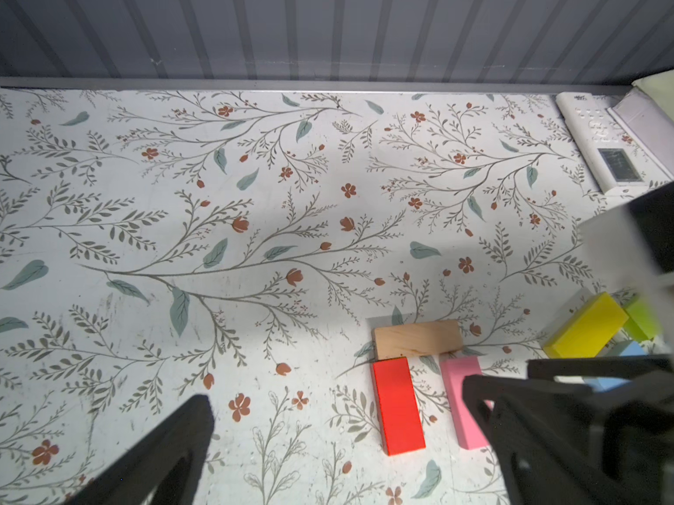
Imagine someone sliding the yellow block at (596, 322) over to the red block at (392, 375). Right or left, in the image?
left
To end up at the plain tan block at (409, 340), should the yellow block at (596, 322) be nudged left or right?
left
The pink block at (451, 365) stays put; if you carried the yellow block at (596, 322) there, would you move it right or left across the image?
left
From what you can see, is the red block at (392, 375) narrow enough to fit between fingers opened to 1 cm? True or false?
false
